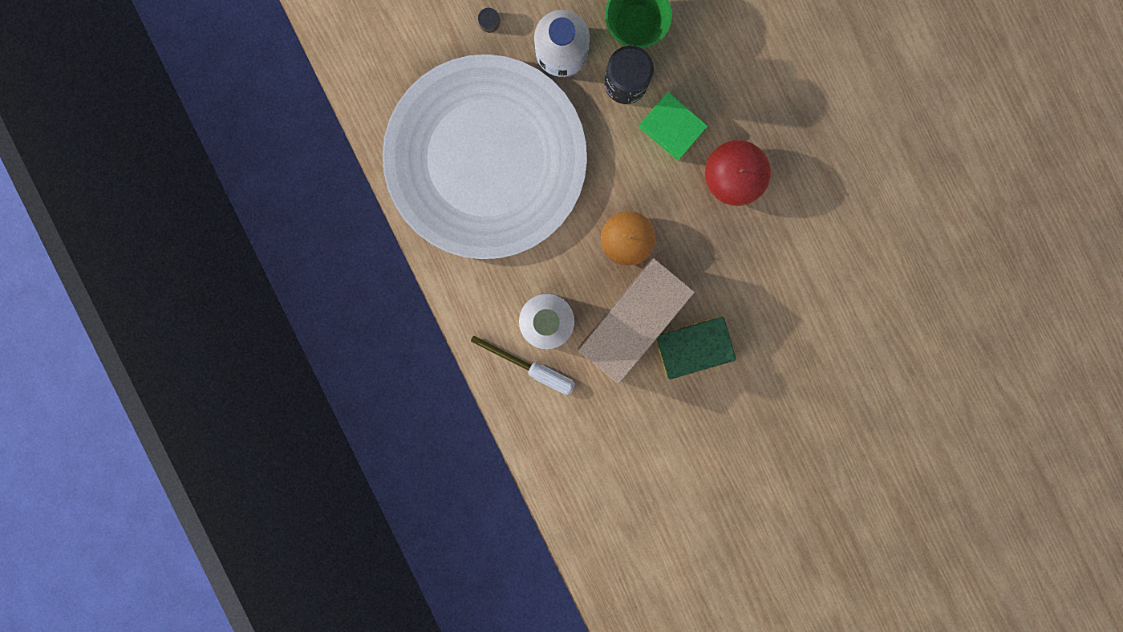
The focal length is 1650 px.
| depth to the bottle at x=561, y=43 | 1.84 m |
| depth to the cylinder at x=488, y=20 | 1.98 m |
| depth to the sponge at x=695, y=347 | 1.98 m |
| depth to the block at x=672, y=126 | 1.98 m |
